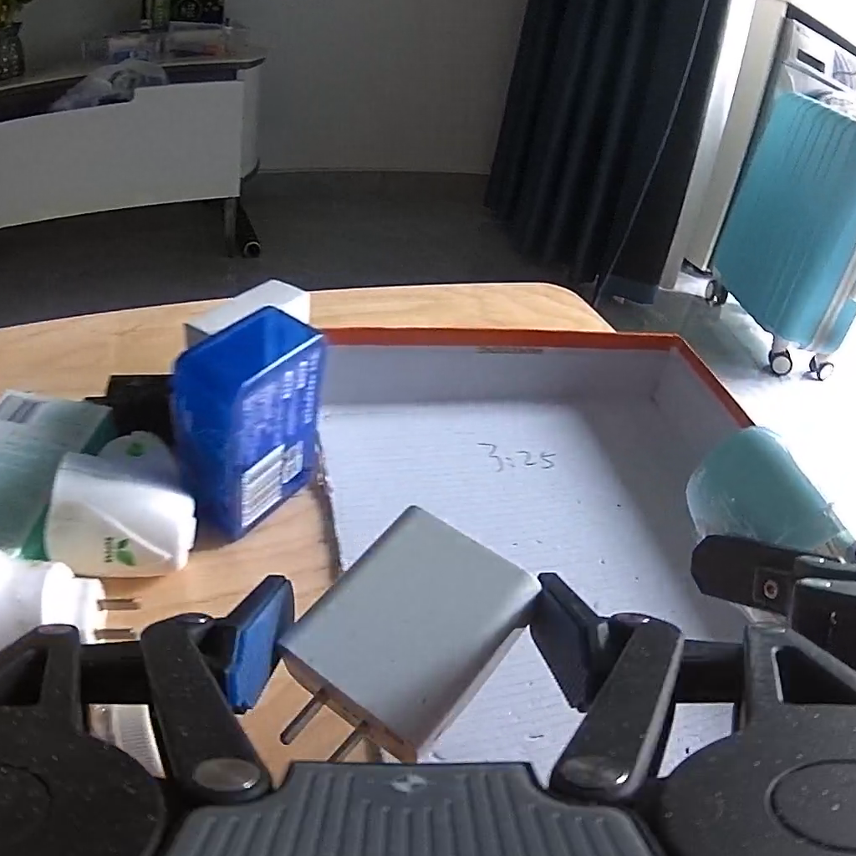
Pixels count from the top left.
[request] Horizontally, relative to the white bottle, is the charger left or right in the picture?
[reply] Right.
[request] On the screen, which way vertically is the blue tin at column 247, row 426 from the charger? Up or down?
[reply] Up.
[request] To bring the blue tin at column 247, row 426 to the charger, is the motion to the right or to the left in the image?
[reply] Right.
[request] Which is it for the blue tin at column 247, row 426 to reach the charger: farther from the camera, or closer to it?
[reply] Closer.
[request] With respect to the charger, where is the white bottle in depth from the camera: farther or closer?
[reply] Farther.
